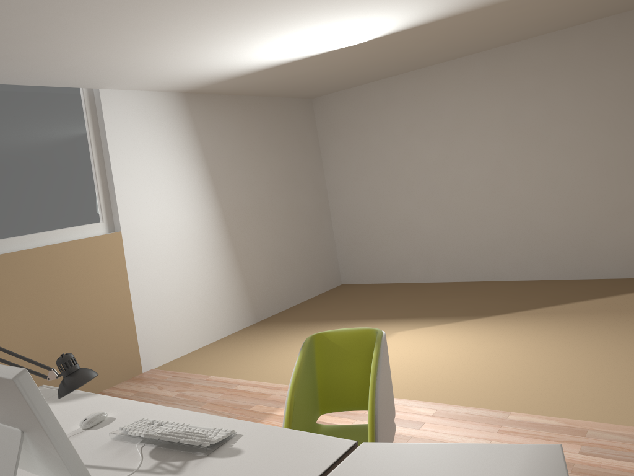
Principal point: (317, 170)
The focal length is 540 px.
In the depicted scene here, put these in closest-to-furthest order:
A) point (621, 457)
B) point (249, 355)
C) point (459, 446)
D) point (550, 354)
1. point (459, 446)
2. point (621, 457)
3. point (550, 354)
4. point (249, 355)

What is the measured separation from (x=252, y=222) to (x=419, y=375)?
303cm

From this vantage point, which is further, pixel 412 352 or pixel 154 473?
pixel 412 352

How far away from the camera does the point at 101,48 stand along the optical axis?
3.82 m

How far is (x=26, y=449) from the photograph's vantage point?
1.48 meters

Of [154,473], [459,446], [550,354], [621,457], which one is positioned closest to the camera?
[459,446]

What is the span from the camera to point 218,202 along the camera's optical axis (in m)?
5.98

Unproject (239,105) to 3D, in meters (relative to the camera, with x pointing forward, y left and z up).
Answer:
(6.47, 0.92, 0.77)

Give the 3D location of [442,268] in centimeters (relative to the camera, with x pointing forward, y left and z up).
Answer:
(670, -155, -120)

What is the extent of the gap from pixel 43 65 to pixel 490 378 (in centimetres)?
383

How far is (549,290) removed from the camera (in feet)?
18.1

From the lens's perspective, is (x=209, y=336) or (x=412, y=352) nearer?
(x=412, y=352)

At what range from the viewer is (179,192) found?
5.58 m

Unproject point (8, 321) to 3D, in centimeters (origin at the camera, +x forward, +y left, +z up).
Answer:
(412, 233, -114)

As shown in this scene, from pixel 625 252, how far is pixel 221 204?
4.22 m

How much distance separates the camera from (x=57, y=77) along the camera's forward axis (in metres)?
4.38

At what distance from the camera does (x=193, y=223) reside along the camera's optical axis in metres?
5.66

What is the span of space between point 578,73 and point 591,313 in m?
2.48

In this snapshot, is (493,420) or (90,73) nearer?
(493,420)

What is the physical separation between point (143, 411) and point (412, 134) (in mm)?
5240

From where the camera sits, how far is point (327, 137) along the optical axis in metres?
7.57

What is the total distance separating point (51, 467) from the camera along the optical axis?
4.72ft

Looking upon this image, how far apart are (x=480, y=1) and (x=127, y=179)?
11.3ft
